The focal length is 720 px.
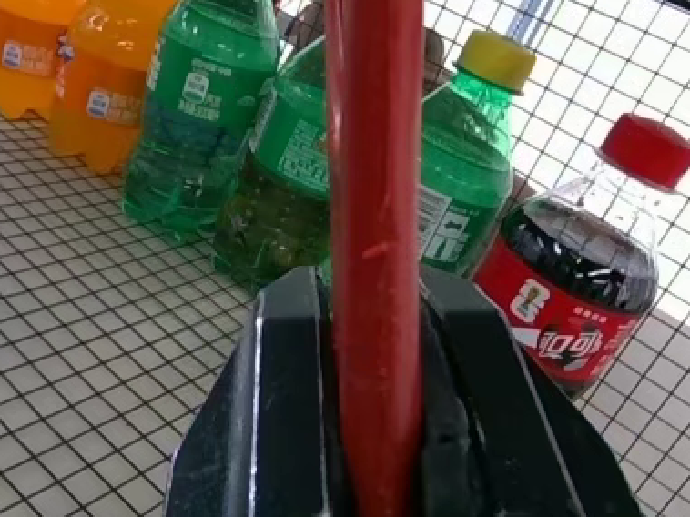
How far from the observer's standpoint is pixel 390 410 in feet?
0.20

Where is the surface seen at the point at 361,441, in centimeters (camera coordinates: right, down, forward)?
(0.1, 1.6, 6.3)

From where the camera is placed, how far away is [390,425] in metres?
0.06

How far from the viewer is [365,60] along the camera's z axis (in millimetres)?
60

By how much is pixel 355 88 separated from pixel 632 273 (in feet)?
0.75

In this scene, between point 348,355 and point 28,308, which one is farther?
point 28,308

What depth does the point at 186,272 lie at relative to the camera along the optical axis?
1.175ft

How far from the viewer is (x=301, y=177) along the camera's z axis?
32.0 cm

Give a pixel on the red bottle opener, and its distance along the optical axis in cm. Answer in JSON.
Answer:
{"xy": [372, 150], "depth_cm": 6.1}

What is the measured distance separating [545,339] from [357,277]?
0.22 meters

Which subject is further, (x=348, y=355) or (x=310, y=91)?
(x=310, y=91)

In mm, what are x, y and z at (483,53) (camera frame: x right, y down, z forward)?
(54, -81, 287)

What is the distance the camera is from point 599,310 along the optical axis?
10.34 inches

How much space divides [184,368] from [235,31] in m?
0.15

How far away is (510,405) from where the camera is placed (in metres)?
0.07

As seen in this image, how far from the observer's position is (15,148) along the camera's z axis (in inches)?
15.27

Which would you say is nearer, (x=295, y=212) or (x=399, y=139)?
(x=399, y=139)
